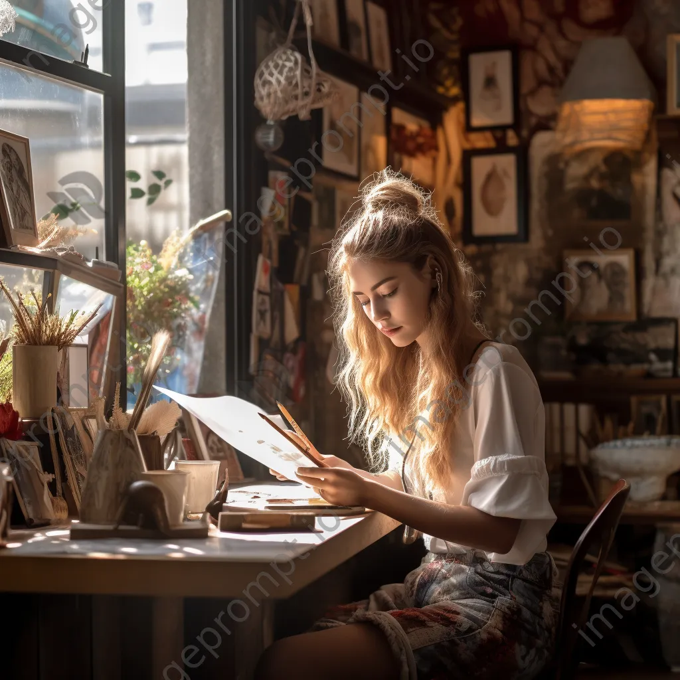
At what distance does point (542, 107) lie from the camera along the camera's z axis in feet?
13.3

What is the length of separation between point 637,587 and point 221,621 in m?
2.51

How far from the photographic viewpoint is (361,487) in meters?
1.48

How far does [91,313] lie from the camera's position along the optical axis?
6.67 feet

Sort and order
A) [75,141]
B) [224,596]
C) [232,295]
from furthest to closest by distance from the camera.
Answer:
[232,295]
[75,141]
[224,596]

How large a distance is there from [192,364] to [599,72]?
2245mm

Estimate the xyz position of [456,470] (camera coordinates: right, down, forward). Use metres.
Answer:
(0.22, 0.25, 1.68)

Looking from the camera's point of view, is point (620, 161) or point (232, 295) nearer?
point (232, 295)

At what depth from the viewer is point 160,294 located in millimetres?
2553

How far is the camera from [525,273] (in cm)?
406

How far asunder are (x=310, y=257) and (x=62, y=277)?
136cm

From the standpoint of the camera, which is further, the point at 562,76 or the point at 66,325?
the point at 562,76

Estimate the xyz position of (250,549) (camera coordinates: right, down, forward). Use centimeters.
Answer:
(-13, 31, 132)

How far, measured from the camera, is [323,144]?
10.8 feet

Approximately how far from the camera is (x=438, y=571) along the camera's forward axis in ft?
5.55

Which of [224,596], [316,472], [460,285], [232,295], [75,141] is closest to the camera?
[224,596]

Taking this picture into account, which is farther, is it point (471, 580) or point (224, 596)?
point (471, 580)

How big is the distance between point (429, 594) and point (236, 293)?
1.46 m

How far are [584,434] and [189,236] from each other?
208 cm

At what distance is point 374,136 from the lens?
12.0 ft

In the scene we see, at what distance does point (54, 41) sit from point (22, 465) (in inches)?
41.5

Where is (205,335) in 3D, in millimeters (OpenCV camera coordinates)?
(-426, -14, 2824)

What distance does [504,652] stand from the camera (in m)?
1.50
